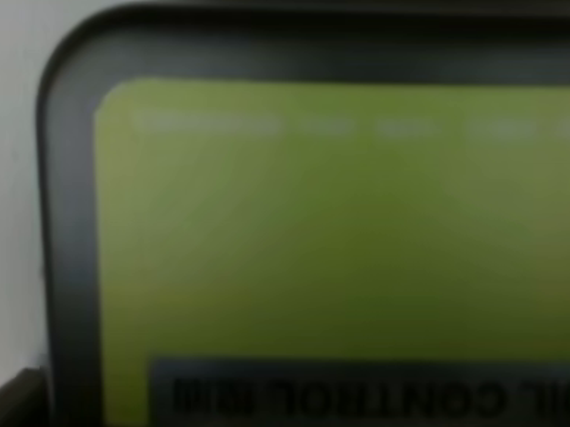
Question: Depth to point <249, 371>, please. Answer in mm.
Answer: around 87 millimetres

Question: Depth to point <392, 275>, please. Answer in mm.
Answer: around 84 millimetres

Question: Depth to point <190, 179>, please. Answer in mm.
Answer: around 82 millimetres

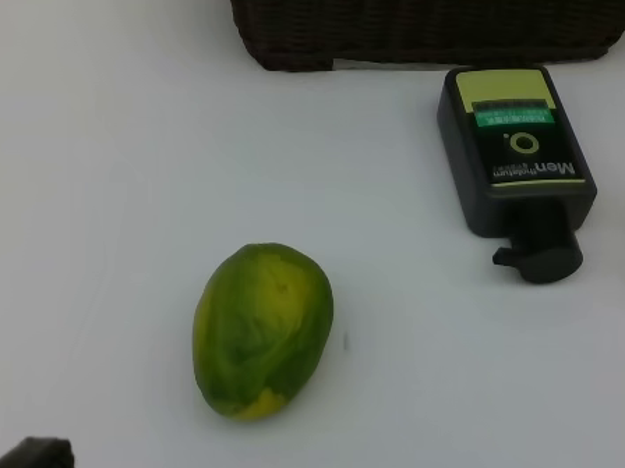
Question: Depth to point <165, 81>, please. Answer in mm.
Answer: around 525 millimetres

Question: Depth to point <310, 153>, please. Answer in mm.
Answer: around 495 millimetres

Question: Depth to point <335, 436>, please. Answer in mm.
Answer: around 387 millimetres

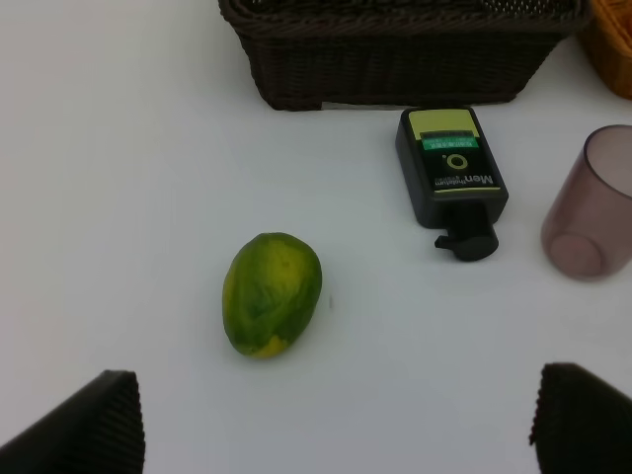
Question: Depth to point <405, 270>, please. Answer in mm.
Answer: around 440 millimetres

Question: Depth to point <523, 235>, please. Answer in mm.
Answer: around 467 millimetres

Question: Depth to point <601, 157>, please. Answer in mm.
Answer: around 410 millimetres

